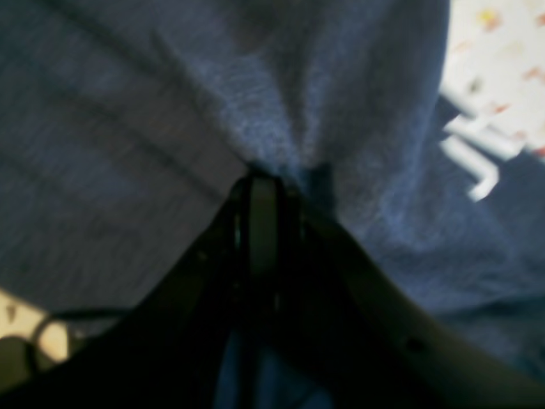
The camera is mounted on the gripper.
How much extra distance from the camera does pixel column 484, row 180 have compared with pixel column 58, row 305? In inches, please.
Roughly 0.9 inches

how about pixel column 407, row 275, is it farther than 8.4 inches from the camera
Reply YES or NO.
NO

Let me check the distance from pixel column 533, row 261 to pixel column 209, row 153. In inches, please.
Roughly 6.2 inches

